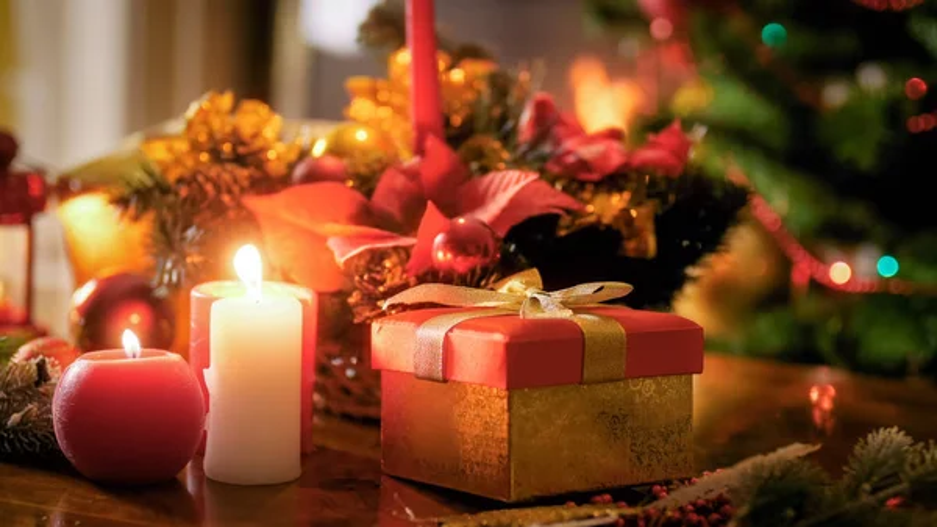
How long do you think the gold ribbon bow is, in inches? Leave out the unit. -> 5.0
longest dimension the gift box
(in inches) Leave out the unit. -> 6.4
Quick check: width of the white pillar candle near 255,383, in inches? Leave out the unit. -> 2.0
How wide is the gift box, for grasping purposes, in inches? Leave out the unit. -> 4.5
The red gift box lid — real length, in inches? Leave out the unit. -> 6.7
